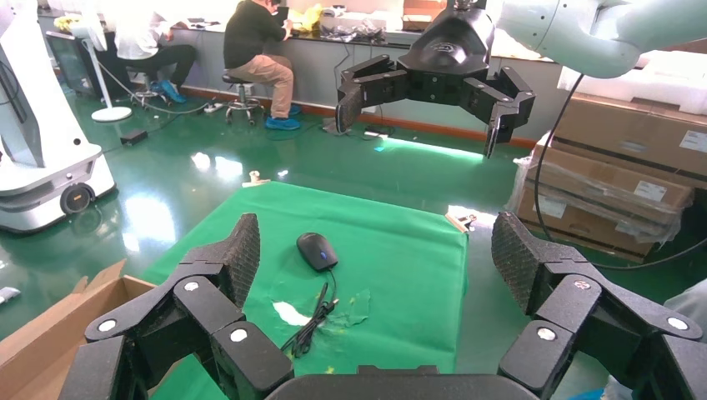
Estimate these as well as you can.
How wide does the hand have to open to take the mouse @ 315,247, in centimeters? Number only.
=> 5.6
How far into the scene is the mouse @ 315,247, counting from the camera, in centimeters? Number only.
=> 72.2
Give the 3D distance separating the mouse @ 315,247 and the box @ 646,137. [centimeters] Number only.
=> 164.2
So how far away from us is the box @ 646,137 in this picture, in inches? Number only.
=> 61.8
